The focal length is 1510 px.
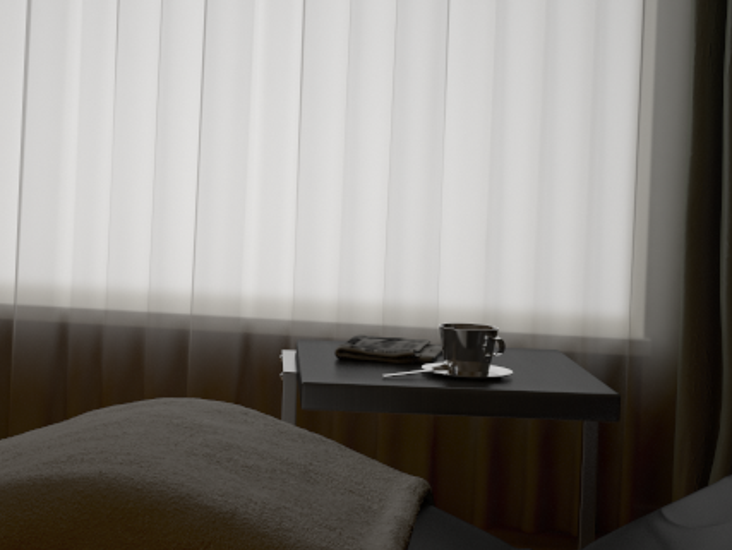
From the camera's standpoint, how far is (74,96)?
355 centimetres

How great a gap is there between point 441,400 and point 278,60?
4.27ft

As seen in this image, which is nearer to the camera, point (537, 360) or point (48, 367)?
point (537, 360)

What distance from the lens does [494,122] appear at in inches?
134

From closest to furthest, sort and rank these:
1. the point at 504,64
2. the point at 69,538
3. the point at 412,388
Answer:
the point at 69,538, the point at 412,388, the point at 504,64

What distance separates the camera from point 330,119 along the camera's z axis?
11.4 feet

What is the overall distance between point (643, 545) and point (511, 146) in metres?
1.52

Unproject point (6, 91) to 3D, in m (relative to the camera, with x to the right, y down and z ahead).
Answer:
(-0.86, -0.44, 3.55)

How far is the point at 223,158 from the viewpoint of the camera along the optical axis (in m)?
3.49

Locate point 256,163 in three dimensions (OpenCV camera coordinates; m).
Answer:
(-0.26, -0.26, 3.52)

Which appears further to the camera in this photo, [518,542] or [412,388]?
[518,542]

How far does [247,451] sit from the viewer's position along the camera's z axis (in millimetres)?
1974

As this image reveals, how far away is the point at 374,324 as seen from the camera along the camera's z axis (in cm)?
352

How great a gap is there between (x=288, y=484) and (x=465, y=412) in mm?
575

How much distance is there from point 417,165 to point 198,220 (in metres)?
0.52

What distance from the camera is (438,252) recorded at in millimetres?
3451

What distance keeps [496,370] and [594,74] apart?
3.43 feet

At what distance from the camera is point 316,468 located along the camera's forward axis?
2026 mm

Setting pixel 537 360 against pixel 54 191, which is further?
pixel 54 191

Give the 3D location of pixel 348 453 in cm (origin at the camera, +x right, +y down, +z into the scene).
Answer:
(-3, 25, 220)

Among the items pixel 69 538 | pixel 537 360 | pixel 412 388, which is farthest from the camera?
pixel 537 360

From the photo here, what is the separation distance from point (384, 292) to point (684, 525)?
1483mm

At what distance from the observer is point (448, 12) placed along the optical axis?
341cm
